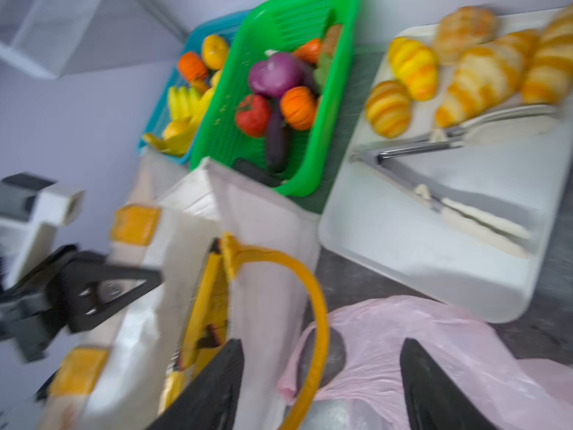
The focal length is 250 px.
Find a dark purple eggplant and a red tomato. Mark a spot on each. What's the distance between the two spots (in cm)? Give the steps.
Dark purple eggplant: at (276, 135), depth ≈ 45.1 cm
Red tomato: at (252, 116), depth ≈ 47.3 cm
Offset in the image plane ≈ 6.5 cm
Depth offset = 47.3 - 45.1 = 2.2 cm
Straight-line distance = √(offset in the image plane² + depth offset²) = √(6.5² + 2.2²) = 6.9 cm
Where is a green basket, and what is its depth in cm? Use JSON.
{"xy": [284, 23], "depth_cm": 50.6}
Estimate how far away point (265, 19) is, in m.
0.505
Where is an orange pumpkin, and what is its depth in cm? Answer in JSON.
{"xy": [298, 107], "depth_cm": 42.3}
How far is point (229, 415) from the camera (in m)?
0.082
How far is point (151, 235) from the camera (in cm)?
27.1
